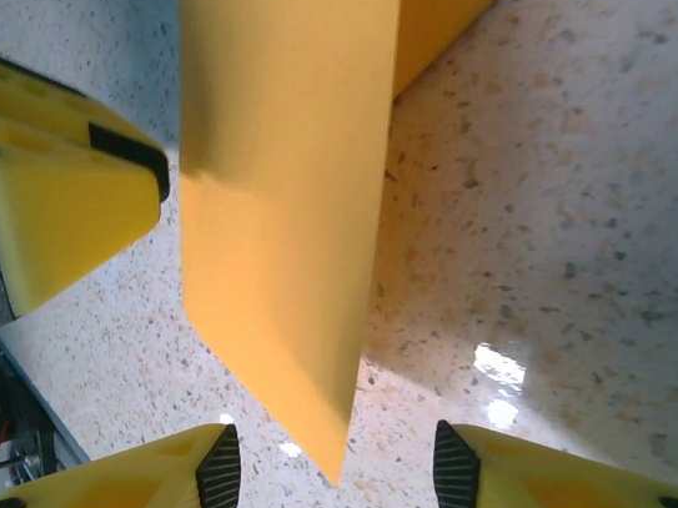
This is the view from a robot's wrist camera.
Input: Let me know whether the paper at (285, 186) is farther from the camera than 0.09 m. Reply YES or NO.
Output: YES
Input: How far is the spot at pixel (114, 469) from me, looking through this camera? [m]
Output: 0.069
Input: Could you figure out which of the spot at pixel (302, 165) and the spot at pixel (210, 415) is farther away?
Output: spot at pixel (210, 415)
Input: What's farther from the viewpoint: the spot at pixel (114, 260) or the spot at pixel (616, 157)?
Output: spot at pixel (114, 260)
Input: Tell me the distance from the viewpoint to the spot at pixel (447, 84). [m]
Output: 0.103
